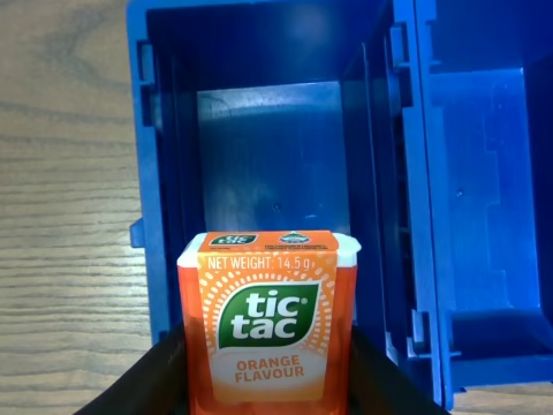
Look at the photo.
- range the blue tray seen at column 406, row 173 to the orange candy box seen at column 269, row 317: 7.6 centimetres.
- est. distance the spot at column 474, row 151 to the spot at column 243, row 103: 13.1 centimetres.
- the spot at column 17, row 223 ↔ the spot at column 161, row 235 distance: 13.6 centimetres.
